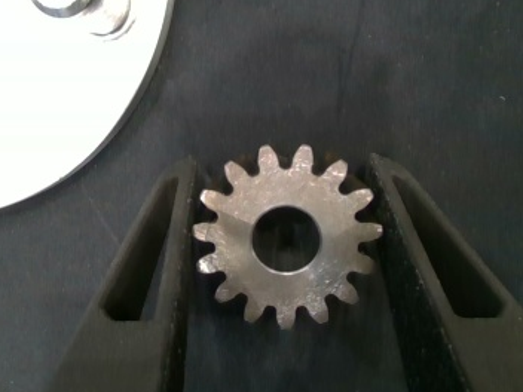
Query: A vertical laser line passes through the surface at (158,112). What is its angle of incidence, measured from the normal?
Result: 0 deg.
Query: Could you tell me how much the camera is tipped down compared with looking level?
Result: 79 deg.
